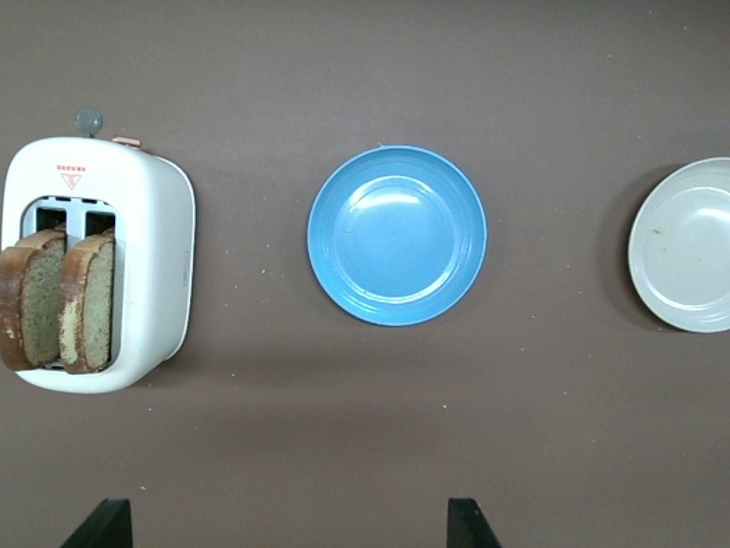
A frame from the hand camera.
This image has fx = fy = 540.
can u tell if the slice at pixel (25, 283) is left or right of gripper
Looks like left.
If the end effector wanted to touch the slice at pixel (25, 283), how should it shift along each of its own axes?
The gripper should go 0.212 meters to the left, 0.059 meters up and 0.236 meters forward.
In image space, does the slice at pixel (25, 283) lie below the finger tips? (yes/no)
No.
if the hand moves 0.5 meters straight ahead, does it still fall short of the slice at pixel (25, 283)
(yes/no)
No.
